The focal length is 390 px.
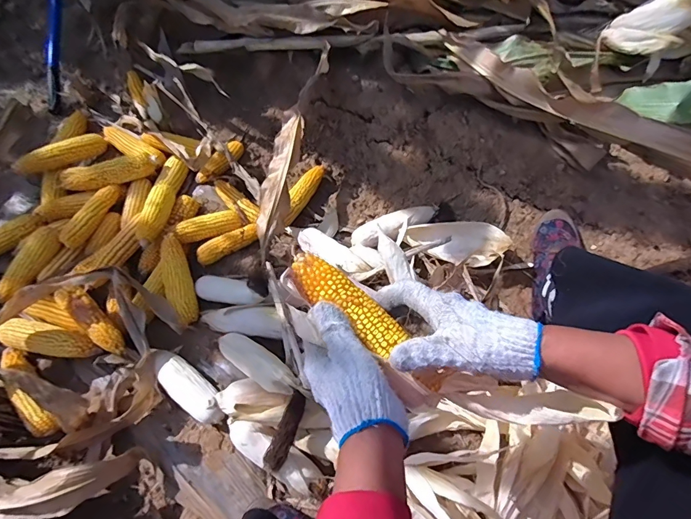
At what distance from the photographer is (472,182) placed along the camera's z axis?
870mm

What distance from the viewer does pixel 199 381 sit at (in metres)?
0.721

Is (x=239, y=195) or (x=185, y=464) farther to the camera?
(x=239, y=195)

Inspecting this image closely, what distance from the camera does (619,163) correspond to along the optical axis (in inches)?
33.25

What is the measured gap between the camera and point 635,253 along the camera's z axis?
78.3 centimetres

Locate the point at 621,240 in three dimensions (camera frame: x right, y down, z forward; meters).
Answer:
(0.564, -0.040, 0.796)

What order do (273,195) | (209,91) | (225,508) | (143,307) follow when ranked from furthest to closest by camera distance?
1. (209,91)
2. (273,195)
3. (143,307)
4. (225,508)

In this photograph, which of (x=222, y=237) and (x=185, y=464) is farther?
(x=222, y=237)

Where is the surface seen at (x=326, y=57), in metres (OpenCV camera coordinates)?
(-0.045, -0.473, 0.912)

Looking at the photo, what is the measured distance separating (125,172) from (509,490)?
96.5 centimetres

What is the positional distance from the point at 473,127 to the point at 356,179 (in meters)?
0.289

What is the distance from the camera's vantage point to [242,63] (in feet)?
3.405

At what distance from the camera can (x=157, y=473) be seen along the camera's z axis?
69.4cm

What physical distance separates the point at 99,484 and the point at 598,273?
83.5 cm

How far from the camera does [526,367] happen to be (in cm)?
32.5

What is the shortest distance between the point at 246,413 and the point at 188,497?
0.639 ft

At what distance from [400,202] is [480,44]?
0.388 meters

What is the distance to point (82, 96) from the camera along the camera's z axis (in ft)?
3.386

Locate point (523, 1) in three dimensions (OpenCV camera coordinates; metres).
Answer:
(0.387, -0.561, 0.849)

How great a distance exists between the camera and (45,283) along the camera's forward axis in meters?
0.690

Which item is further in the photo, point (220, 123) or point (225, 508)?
point (220, 123)

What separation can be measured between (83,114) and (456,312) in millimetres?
1101

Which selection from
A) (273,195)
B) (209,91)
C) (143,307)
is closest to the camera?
(143,307)
